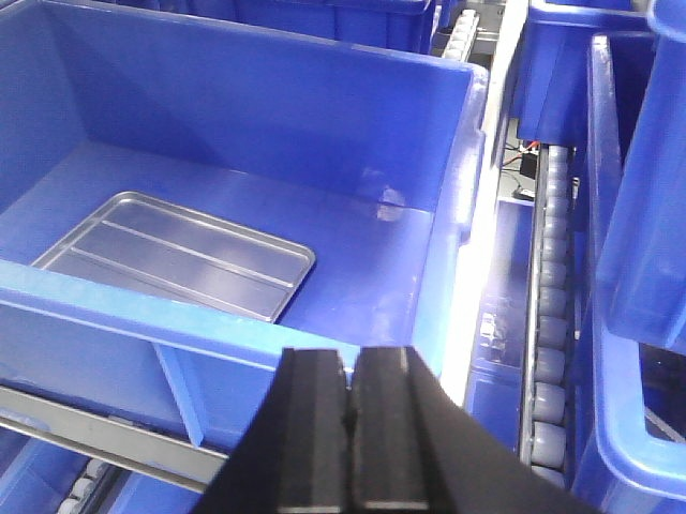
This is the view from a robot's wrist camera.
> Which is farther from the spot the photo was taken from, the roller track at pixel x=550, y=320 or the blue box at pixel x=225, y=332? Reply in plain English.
The roller track sits farther back.
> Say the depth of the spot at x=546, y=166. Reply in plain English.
67.0 centimeters from the camera.
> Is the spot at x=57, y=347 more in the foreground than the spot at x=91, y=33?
yes
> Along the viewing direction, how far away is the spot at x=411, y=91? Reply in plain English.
Looks like 50.3 centimeters.
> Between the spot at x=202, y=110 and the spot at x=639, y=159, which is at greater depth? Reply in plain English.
The spot at x=202, y=110 is the more distant one.
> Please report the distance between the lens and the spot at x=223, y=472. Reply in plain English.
7.5 centimeters or so.
